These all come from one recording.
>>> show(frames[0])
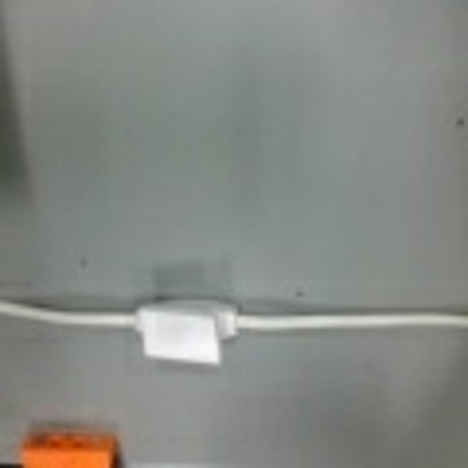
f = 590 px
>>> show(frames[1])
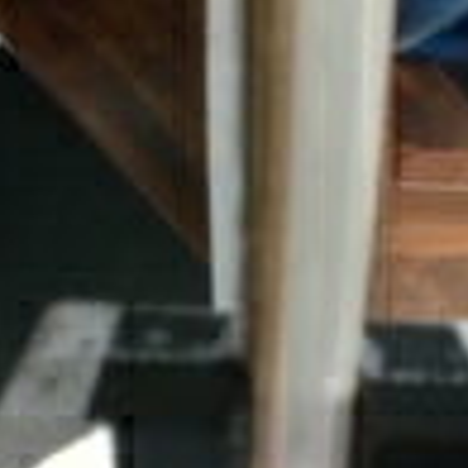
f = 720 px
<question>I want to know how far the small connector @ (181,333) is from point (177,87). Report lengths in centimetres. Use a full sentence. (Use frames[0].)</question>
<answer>The segment joining the small connector @ (181,333) and point (177,87) has a length of 12.8 cm.</answer>
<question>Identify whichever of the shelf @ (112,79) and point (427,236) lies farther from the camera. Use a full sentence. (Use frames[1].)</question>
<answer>For the shelf @ (112,79) versus point (427,236), the deeper object is the shelf @ (112,79).</answer>
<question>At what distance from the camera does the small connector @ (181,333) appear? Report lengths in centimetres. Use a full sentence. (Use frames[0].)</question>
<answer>The small connector @ (181,333) has a depth from the camera of 31.9 cm.</answer>
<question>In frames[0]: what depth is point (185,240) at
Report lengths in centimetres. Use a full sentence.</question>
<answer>Point (185,240) is at a depth of 32.2 cm.</answer>
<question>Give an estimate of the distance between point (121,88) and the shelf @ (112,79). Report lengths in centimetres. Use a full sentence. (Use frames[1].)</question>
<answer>Taking depth into account, point (121,88) and the shelf @ (112,79) are 0.7 cm apart.</answer>
